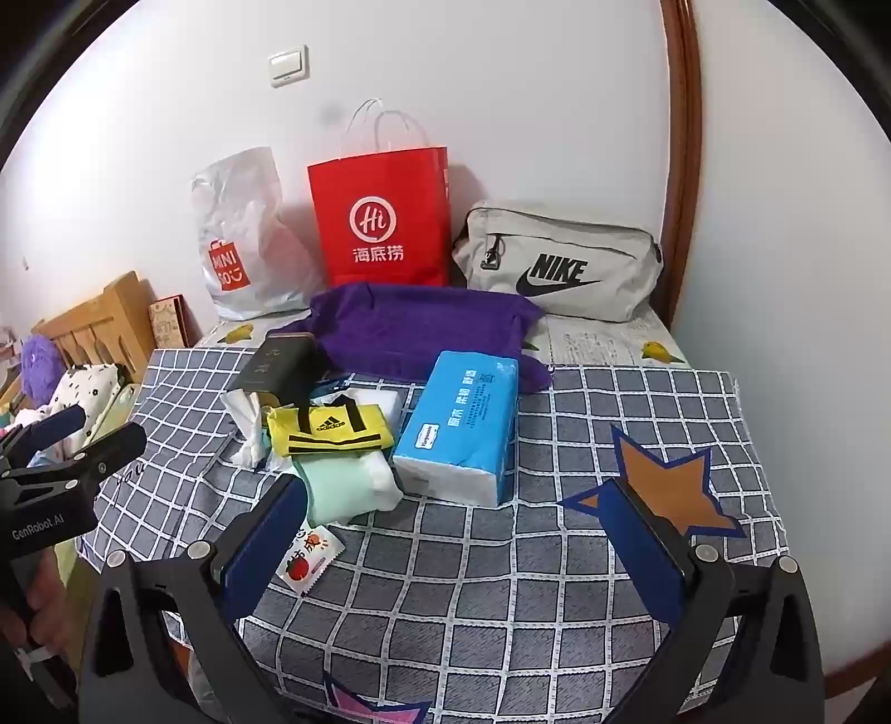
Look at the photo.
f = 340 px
> How wide does the blue tissue pack located at <450, 453> measure? I need it in cm. A rough figure will do.
9 cm.
> Camera-to-purple towel located at <385, 330> range? I need it in cm. A rough figure will do.
53 cm.
> Work out how far the blue tissue pack located at <450, 453> is from the camera's viewpoint. I need it in cm. A rough figure will do.
27 cm.
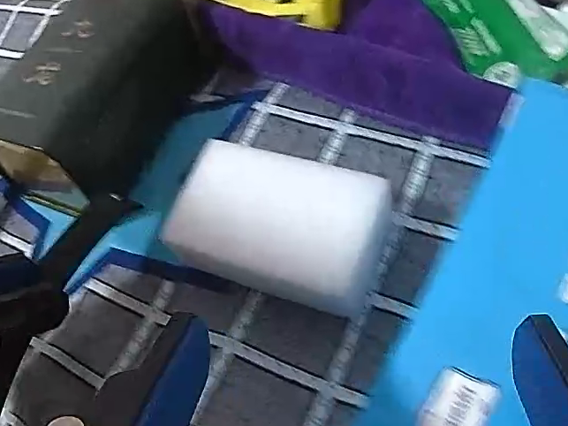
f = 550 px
> How wide does the white sponge block located at <278, 224> measure? I need it in cm. A rough figure will do.
5 cm.
> Camera-to-purple cloth located at <391, 64> range? I need it in cm. A rough figure will do.
24 cm.
> Work out how far the white sponge block located at <278, 224> is from the camera's viewpoint. I need it in cm. A rough figure will do.
20 cm.
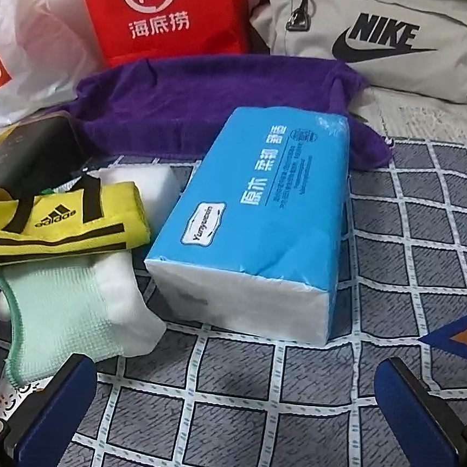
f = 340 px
> Camera-to-blue tissue pack located at <244, 254> range? I need it in cm. A rough figure will do.
14 cm.
> Work out how far the purple towel located at <168, 107> is from the camera's viewpoint. I need it in cm. A rough figure will do.
37 cm.
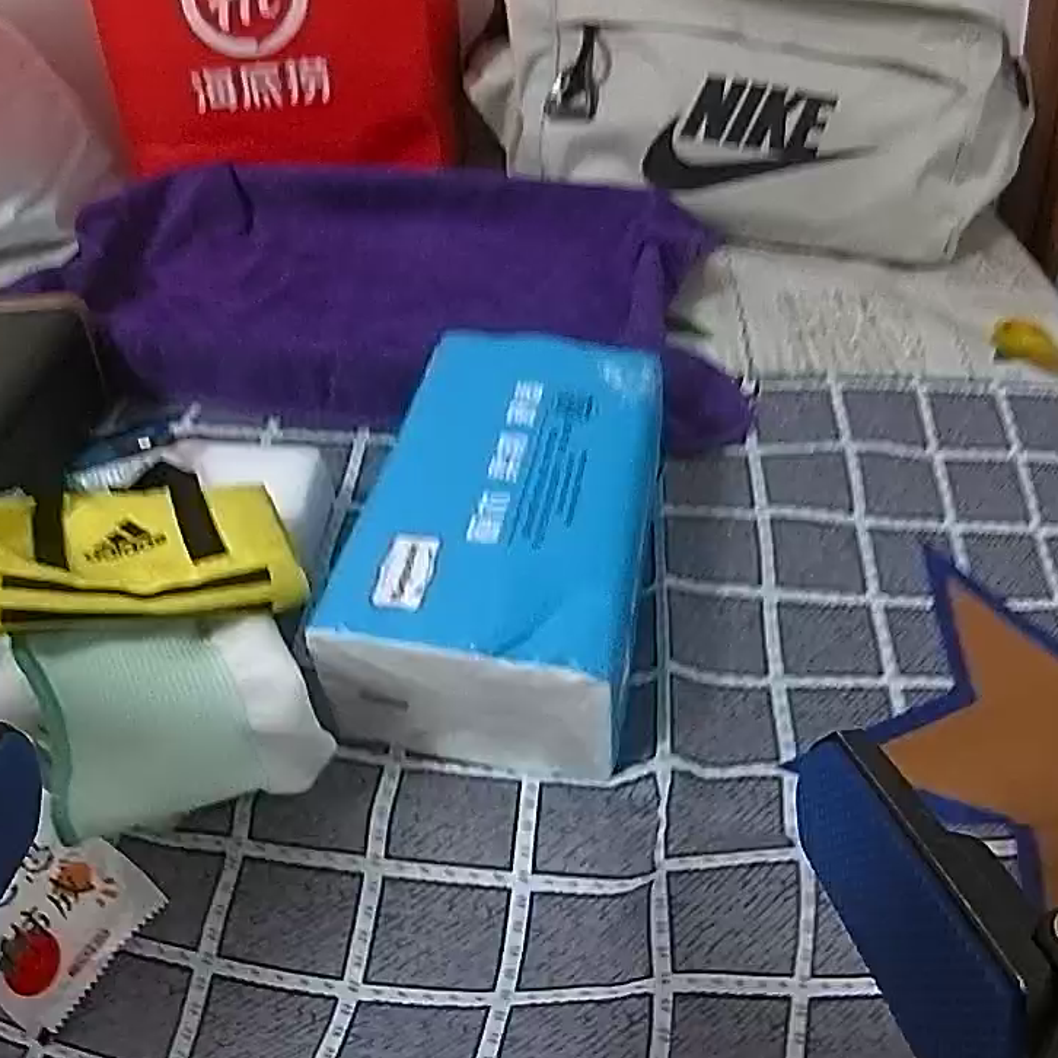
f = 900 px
> Camera-to-purple towel located at <298, 295> range? I need it in cm. A rough figure will do.
49 cm.
> Work out how far the blue tissue pack located at <475, 611> is from the camera's viewpoint. I need it in cm. A rough figure will do.
24 cm.
